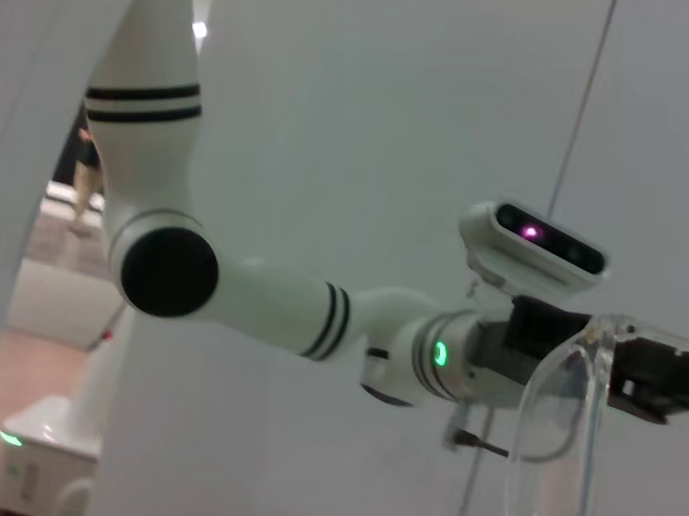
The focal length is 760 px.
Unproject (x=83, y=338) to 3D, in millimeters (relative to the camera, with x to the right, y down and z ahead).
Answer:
(-1403, 433, 4145)

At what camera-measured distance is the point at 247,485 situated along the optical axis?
2.711 feet

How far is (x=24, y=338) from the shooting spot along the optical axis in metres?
4.007

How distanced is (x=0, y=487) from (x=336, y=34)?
2.666 metres

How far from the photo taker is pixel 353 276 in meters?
0.791

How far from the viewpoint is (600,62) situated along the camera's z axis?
0.772 meters

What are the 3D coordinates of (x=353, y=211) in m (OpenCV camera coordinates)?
(0.010, -0.048, 0.783)

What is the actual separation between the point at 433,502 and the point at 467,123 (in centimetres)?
40.5

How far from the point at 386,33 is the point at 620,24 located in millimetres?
236

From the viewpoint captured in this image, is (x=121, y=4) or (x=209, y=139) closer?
(x=121, y=4)

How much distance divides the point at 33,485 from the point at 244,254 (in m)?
2.463

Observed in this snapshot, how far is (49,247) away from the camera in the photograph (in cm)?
491.5

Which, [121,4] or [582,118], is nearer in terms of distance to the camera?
[121,4]

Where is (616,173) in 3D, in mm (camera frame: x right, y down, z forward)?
(278, -86, 778)

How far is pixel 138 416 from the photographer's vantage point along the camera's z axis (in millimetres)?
819

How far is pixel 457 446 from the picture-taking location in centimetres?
82.0

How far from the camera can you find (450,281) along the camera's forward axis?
79.0 cm

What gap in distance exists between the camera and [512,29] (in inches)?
30.31

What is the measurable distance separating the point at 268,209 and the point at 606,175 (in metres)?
0.348

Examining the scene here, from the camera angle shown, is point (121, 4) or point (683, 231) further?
point (683, 231)

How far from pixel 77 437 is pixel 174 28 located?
2780 mm
